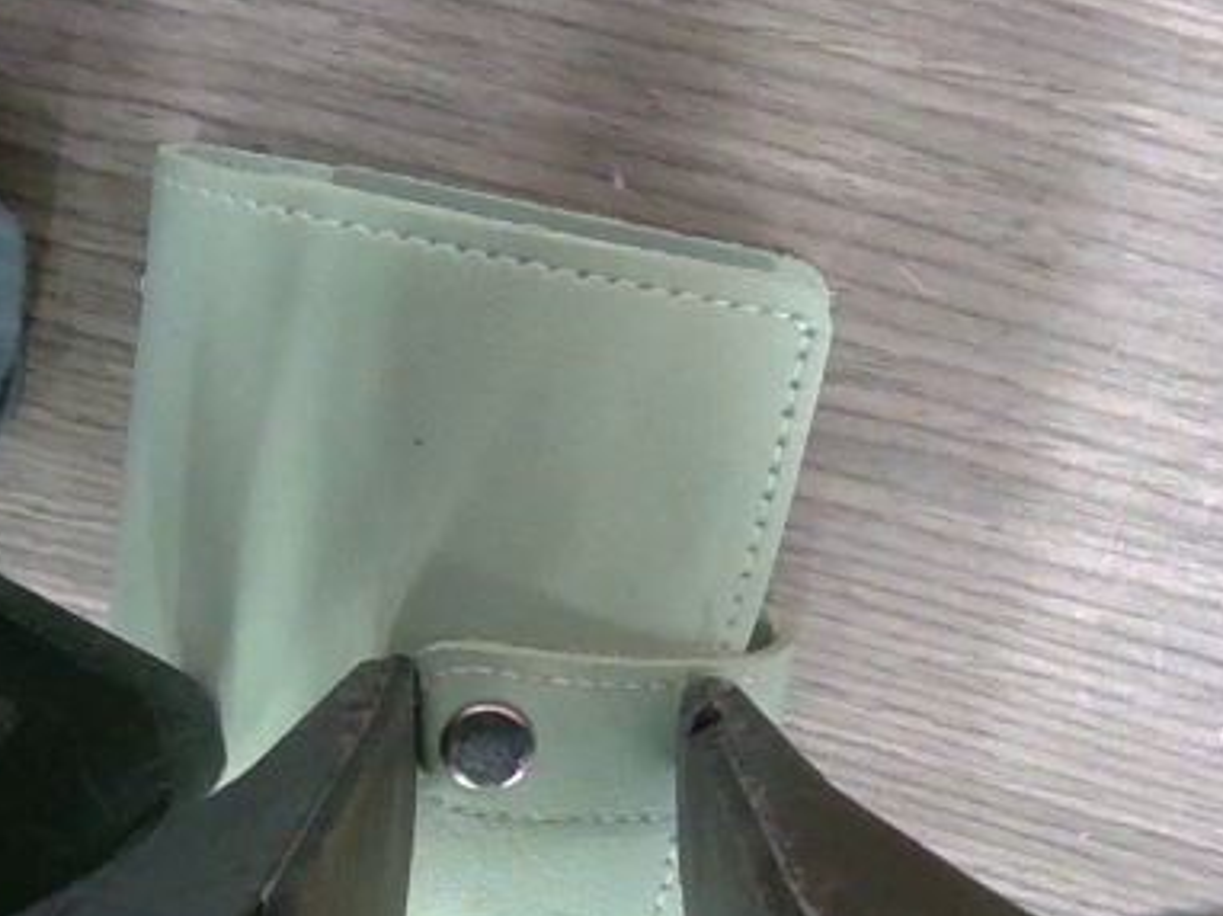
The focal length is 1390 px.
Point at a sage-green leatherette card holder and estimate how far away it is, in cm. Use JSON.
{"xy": [481, 392], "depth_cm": 14.1}
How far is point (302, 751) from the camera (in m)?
0.117
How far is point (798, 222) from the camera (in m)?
0.155
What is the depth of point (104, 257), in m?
0.166
